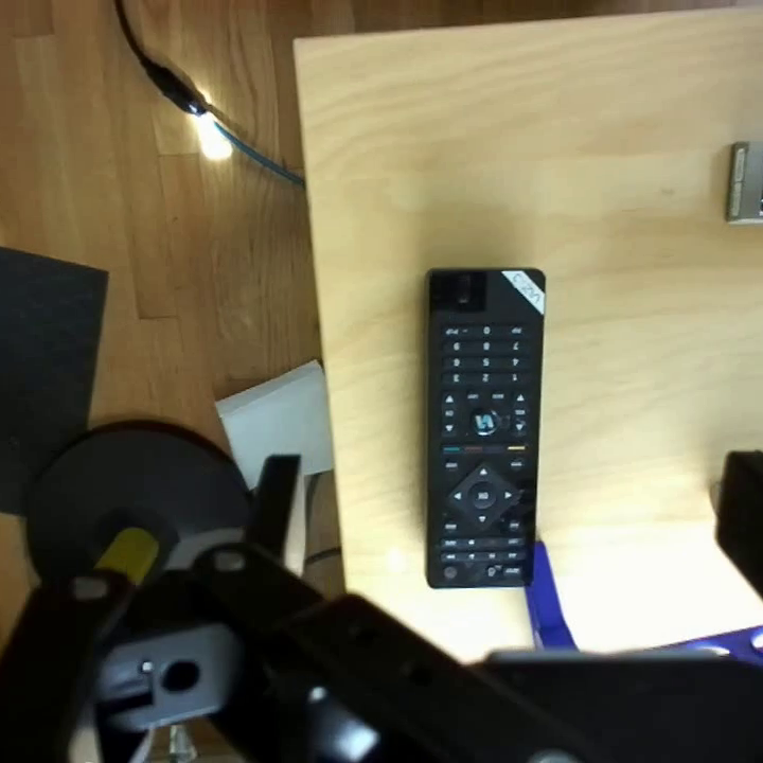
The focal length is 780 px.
> The black remote — depth, in centimeters? Round it.
~36 centimetres.
> Can the hand, opened 7.9 centimetres, get around the black remote? Answer yes or no.
Yes.
